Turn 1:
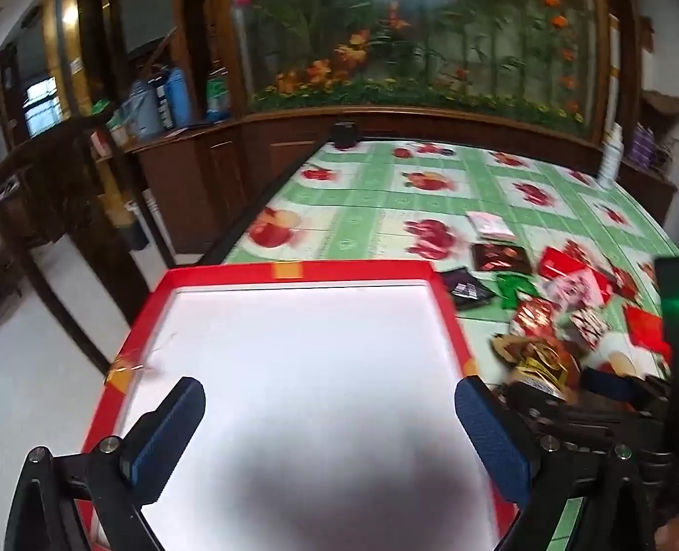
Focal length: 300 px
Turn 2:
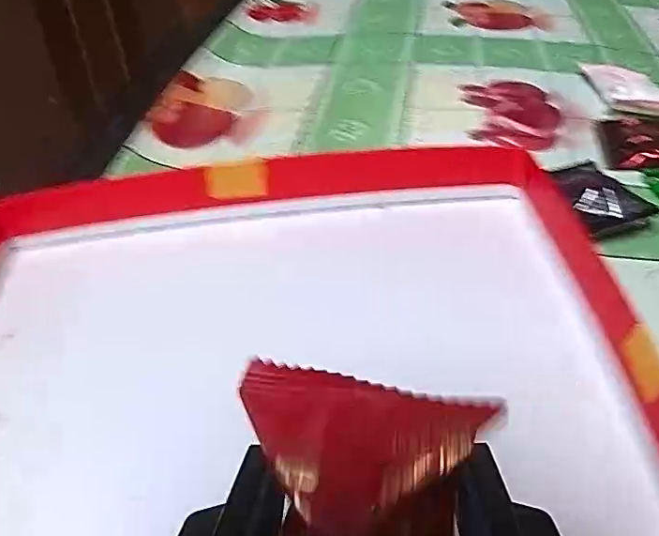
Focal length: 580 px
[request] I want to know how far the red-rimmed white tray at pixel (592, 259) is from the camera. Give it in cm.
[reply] 20.2
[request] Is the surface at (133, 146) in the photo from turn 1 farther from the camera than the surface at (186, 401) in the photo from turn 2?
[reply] yep
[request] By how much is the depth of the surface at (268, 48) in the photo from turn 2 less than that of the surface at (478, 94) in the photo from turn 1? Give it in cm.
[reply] 67.5
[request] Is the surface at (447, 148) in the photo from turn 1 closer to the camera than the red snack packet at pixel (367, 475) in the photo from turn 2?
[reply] nope
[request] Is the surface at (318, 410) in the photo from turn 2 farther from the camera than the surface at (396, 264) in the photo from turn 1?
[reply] nope
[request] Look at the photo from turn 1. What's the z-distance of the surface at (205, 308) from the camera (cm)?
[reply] 26.6
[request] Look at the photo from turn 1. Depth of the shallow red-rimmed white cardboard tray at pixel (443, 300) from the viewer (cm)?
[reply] 25.3
